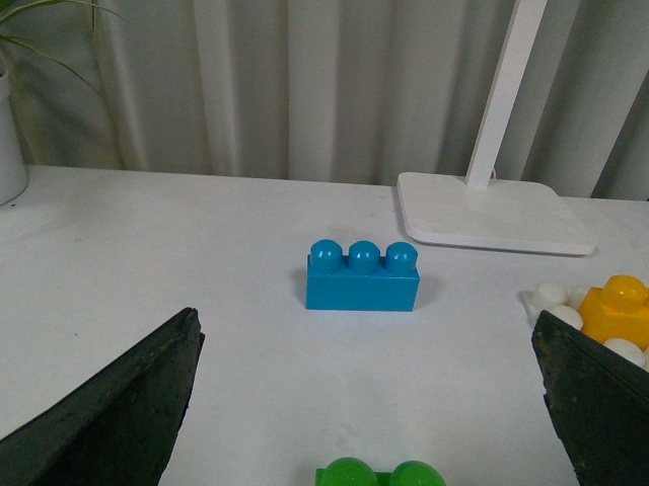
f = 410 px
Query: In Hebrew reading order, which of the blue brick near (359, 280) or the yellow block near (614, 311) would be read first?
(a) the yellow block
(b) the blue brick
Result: a
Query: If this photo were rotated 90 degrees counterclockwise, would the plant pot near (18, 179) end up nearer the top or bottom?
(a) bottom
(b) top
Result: a
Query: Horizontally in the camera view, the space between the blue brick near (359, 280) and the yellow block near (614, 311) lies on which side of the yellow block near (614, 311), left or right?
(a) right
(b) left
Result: b
